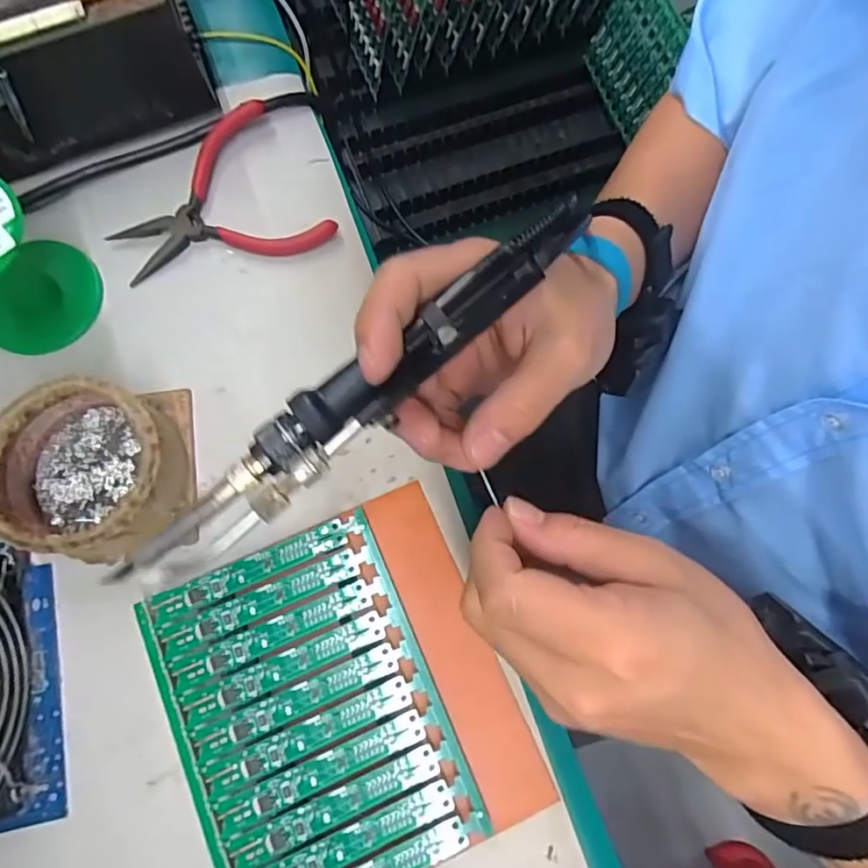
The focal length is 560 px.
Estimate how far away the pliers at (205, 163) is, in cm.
33.4
